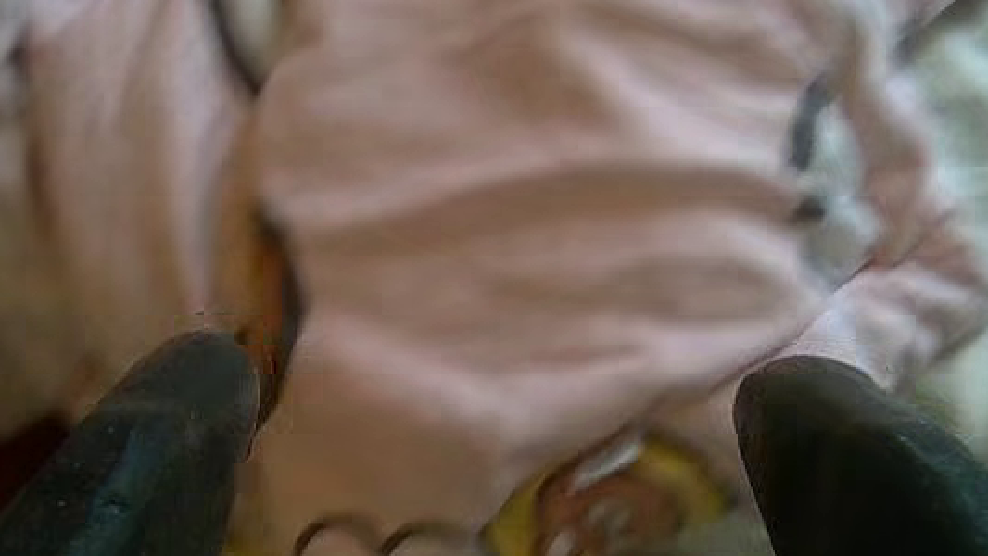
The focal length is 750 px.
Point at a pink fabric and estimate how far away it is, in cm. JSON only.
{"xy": [534, 191], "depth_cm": 22.6}
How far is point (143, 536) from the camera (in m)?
0.065
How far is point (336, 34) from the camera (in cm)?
25.2
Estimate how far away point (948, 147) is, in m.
0.311
